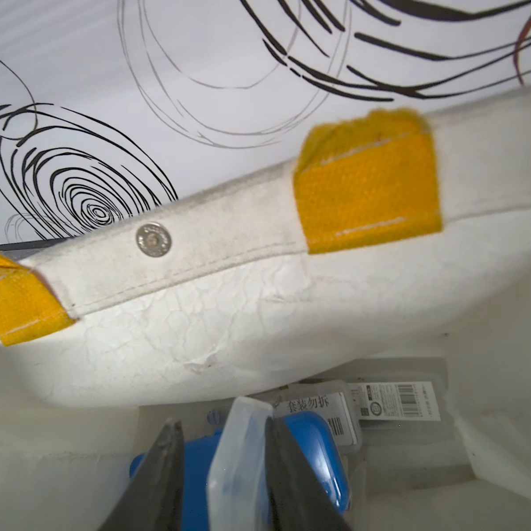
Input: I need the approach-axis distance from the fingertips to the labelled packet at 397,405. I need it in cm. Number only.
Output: 8.6
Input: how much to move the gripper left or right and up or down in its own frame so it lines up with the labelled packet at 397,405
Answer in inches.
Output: right: 4.9 / down: 3.6
